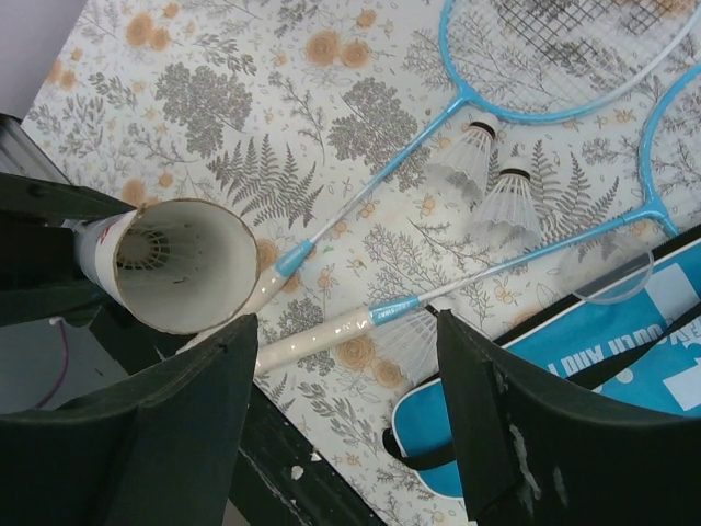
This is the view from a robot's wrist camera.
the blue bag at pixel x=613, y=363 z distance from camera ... 340 mm
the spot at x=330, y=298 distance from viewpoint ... 451 mm
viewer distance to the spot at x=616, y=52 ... 366 mm
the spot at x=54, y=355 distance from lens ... 597 mm
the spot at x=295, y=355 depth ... 436 mm
